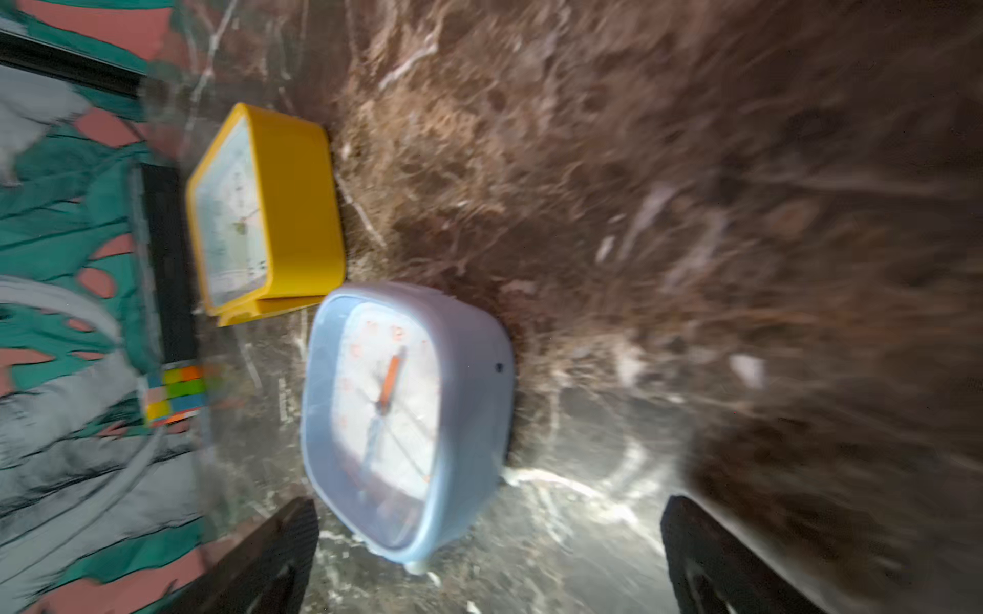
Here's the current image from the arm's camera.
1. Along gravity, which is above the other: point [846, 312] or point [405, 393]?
Point [405, 393]
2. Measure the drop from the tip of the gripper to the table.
4.5 cm
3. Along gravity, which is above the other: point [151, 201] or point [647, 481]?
Point [151, 201]
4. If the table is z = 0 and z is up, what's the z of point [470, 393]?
2.8 cm
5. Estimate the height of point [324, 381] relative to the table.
3.6 cm
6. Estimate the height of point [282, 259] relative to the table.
3.7 cm
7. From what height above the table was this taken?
11.3 cm
